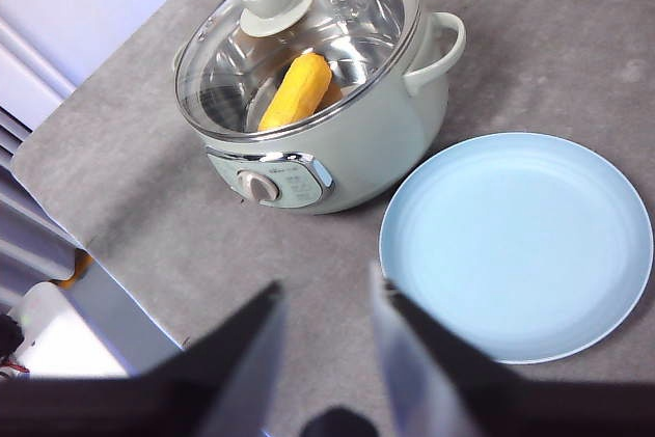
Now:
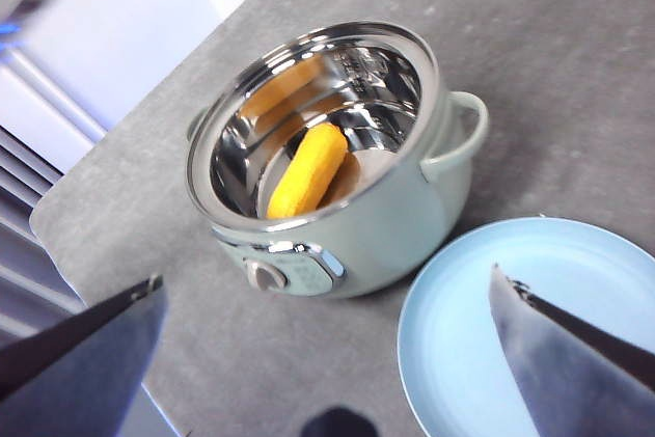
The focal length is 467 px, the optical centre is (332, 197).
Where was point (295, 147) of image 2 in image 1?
[282, 75]
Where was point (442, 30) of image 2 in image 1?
out of view
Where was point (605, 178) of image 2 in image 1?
[567, 99]
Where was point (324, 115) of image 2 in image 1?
[310, 48]
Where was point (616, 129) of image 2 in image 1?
[578, 57]
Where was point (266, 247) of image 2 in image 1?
[259, 157]
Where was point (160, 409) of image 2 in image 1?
[157, 323]
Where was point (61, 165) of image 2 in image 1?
[34, 125]
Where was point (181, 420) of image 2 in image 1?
[178, 330]
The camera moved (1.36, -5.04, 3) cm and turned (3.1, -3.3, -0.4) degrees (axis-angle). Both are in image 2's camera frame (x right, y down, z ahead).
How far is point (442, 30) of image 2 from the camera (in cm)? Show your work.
Same point in image 1: out of view, so can't triangulate
Depth ≈ 60.9 cm
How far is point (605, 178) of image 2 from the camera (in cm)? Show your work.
Same point in image 1: (567, 99)
Lens distortion: small
With the camera's turn undone = (567, 99) rotated by (-3.1, 3.3, 0.4) degrees = (600, 124)
Disparity in y = 124 − 178 = -54 px
Pixels from centre = 124 − 197 = -73 px
Depth = (focal length × move down − pixels from centre × move ahead) / disparity = (467 × (-5.04) − (-73) × 3) / (-54) = (-2353.68 − (-219)) / (-54) = -2134.68 / (-54) = 39.5 cm
